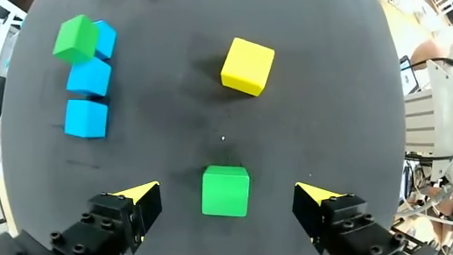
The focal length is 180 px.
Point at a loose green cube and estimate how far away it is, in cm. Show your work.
Position in the image: (225, 192)
Edges: (201, 191), (249, 191)
Span in the image = 249 − 201 = 48 px
Actual span ≈ 3.1 cm
Depth = focal length × actual span / span in the image = 180 × 3.1 / 48 = 11.6 cm
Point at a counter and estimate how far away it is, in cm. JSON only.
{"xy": [322, 53], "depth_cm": 15.1}
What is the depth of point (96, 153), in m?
0.145
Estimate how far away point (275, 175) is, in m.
0.143
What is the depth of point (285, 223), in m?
0.139
